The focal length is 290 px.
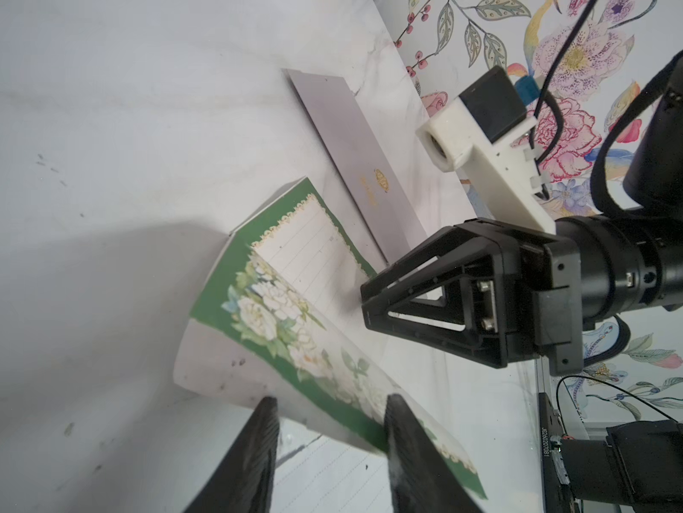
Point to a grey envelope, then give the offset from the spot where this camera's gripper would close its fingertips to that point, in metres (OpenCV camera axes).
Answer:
[353,163], offset (0.013, -0.128, 0.167)

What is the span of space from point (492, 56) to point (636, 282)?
55.1 centimetres

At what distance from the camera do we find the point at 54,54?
108 millimetres

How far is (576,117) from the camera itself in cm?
51.2

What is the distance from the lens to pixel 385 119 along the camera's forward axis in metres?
0.37

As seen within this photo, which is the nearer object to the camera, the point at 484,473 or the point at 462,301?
the point at 462,301

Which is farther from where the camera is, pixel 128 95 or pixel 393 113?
pixel 393 113

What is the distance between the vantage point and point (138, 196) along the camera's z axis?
0.12 meters

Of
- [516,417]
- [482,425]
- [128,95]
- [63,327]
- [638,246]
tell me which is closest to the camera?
[63,327]

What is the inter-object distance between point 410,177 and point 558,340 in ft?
0.86

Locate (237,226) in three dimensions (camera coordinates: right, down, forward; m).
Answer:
(-0.054, -0.015, 0.149)

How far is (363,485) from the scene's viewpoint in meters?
0.16

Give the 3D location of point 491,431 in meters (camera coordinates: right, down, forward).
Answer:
(0.153, 0.167, 0.301)

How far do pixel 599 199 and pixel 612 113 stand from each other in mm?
495

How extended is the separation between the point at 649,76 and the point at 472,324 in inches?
22.90

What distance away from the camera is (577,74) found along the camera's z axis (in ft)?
1.62

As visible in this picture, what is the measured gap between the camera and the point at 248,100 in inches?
7.26

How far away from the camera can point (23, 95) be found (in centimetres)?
9.7
